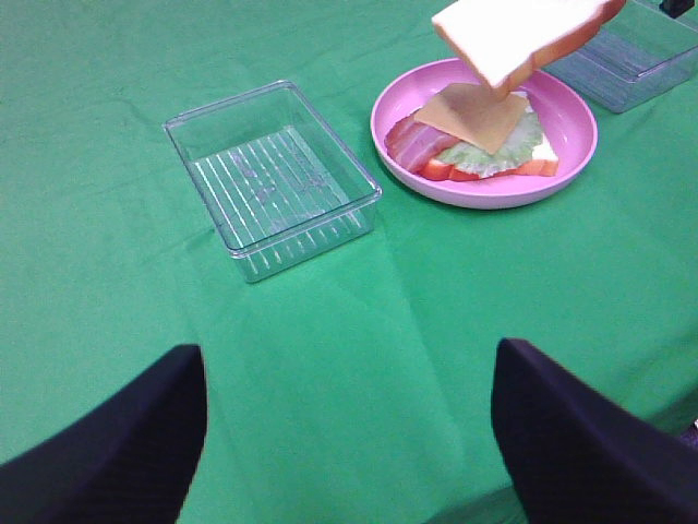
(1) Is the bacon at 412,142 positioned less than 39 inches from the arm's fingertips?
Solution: Yes.
